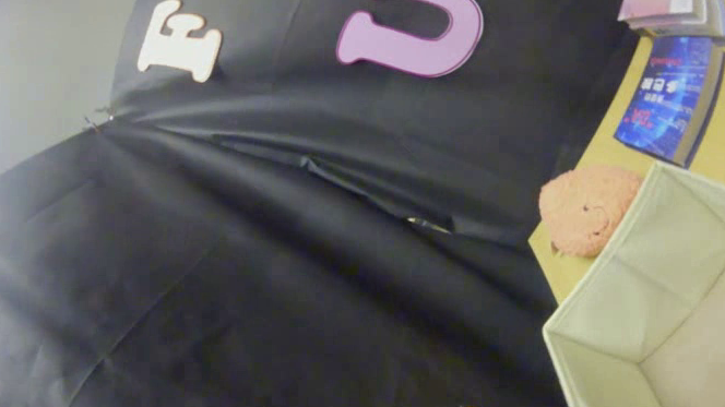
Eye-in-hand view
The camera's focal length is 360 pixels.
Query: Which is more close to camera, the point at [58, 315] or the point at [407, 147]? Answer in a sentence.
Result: Comparing how far the point at [58, 315] and the point at [407, 147] are from the camera, the nearer is the point at [58, 315].
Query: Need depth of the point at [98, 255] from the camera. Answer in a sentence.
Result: The point at [98, 255] has a depth from the camera of 54.8 centimeters.
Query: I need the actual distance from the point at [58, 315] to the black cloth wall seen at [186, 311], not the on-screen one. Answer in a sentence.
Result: The point at [58, 315] and the black cloth wall seen at [186, 311] sit about 24.5 centimeters from each other.
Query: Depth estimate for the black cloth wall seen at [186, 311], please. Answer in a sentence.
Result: In this image, the depth of the black cloth wall seen at [186, 311] is roughly 51.1 centimeters.
